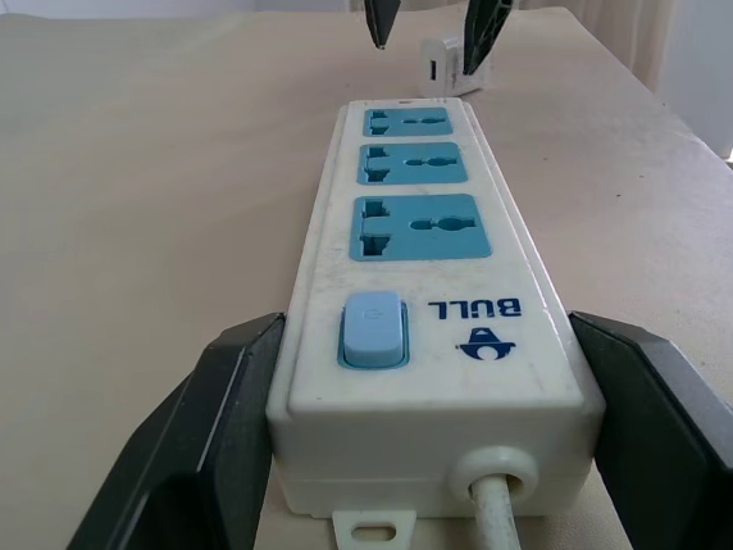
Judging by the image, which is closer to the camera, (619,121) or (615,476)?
(615,476)

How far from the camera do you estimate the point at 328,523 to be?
3.86 inches

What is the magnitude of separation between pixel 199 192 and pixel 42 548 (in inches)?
6.23

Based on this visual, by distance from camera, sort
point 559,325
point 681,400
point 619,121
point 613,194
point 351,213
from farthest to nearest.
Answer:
1. point 619,121
2. point 613,194
3. point 351,213
4. point 559,325
5. point 681,400

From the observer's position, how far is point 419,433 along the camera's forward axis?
0.273ft

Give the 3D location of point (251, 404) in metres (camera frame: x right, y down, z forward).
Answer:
(-0.018, 0.020, 0.079)

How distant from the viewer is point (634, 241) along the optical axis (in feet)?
0.581

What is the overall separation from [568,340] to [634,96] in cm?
28.7

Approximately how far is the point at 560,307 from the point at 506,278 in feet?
0.043

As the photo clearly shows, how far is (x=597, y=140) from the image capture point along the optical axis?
0.257m

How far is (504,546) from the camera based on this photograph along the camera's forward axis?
78 mm

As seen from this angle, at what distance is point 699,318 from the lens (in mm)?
141

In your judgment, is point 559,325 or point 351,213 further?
point 351,213

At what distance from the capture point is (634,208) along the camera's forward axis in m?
0.196

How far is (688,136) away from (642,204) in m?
0.091

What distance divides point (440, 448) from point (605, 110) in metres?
0.276

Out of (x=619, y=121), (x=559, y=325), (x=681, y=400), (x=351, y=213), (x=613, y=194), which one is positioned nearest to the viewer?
(x=681, y=400)

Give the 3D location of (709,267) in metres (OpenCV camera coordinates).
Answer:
(0.111, -0.003, 0.160)

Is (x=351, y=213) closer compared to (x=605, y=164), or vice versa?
(x=351, y=213)

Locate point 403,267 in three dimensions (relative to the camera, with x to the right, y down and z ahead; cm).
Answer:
(0.8, -0.2, 11.4)

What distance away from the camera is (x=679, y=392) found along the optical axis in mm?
66

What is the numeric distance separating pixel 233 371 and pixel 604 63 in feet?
1.325

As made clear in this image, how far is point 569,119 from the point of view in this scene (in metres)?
0.284
